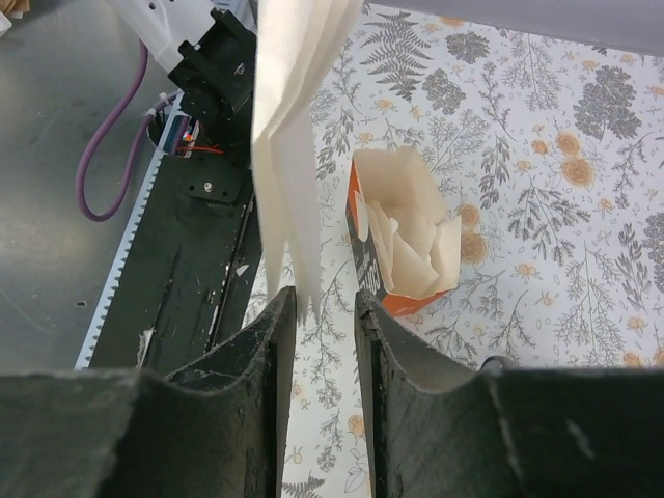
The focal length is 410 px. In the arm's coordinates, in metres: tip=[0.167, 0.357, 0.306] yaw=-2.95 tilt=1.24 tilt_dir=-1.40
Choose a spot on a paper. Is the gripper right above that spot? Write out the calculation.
Paper: pixel (303, 33)
Spot straight below the gripper: (310, 365)
Error right in the picture: about -0.008 m
Error up in the picture: about 0.032 m
Picture right, in the arm's axes = (cos(yaw), sin(yaw)) = (cos(-2.95), sin(-2.95)) = (-0.982, -0.190)
Picture up, in the arm's axes = (-sin(yaw), cos(yaw)) = (0.190, -0.982)
Move = error right * picture right + error up * picture up = -0.008 * (-0.982, -0.190) + 0.032 * (0.190, -0.982) = (0.014, -0.030) m
Target = tip + move = (0.167, 0.357) + (0.014, -0.030) = (0.181, 0.327) m
Length of the move = sqrt(0.014^2 + (-0.030)^2) = 0.033 m
Lined up (within 0.02 m)? 0.033 >= 0.02, so no
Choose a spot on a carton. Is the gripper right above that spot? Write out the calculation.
Carton: pixel (405, 239)
Spot straight below the gripper: (310, 365)
Error right in the picture: about 0.081 m
Error up in the picture: about 0.098 m
Picture right, in the arm's axes = (cos(yaw), sin(yaw)) = (cos(-2.95), sin(-2.95)) = (-0.982, -0.190)
Picture up, in the arm's axes = (-sin(yaw), cos(yaw)) = (0.190, -0.982)
Move = error right * picture right + error up * picture up = 0.081 * (-0.982, -0.190) + 0.098 * (0.190, -0.982) = (-0.061, -0.112) m
Target = tip + move = (0.167, 0.357) + (-0.061, -0.112) = (0.106, 0.245) m
Length of the move = sqrt((-0.061)^2 + (-0.112)^2) = 0.128 m
Lined up (within 0.02 m)? 0.128 >= 0.02, so no
